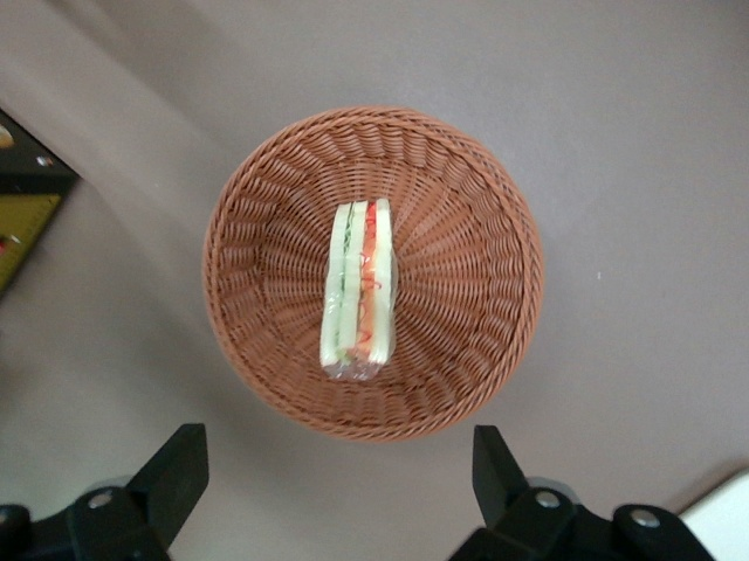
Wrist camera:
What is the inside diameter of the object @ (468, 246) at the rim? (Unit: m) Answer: 0.274 m
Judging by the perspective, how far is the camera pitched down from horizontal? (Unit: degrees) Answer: 77°
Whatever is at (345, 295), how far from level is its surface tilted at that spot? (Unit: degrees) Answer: 41°
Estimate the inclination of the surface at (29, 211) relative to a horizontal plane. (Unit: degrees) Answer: 89°
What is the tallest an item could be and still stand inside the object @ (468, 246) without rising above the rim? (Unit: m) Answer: 0.041 m
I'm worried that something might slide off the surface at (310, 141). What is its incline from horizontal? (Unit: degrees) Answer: 59°
